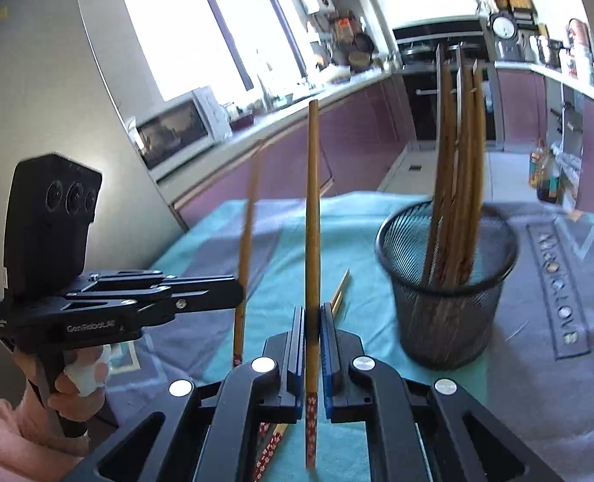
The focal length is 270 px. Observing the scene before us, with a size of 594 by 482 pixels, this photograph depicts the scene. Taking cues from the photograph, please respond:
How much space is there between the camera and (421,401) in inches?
2.40

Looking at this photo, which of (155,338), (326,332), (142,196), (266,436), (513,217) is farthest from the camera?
(142,196)

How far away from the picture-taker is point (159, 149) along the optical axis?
776 mm

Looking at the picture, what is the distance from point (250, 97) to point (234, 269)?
1395 mm

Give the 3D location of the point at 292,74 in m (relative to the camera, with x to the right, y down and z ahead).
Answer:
(-0.052, -1.428, 1.941)

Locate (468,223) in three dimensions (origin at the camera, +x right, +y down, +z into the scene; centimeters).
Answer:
(10.9, -1.2, 14.4)

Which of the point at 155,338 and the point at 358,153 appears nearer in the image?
the point at 155,338

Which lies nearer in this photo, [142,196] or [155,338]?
[155,338]

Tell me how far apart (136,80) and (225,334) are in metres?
1.270

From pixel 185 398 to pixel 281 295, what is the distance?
0.229 meters

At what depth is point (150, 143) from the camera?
0.744 metres

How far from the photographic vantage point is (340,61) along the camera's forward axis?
2.049 m

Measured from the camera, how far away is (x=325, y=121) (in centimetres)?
115.5

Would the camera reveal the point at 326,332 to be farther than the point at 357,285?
No

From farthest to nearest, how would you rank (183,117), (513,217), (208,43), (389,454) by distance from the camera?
1. (208,43)
2. (183,117)
3. (513,217)
4. (389,454)

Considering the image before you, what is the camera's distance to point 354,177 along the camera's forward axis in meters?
1.403

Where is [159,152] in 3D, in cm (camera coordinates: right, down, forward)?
(-46.6, -29.9, 77.7)

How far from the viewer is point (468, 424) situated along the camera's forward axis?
0.046 metres

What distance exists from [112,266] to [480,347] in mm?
611

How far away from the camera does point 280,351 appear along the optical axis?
0.088 meters

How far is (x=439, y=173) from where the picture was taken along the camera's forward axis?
0.158 meters

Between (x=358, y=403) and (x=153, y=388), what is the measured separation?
0.273 metres

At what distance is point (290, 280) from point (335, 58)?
242.2 centimetres
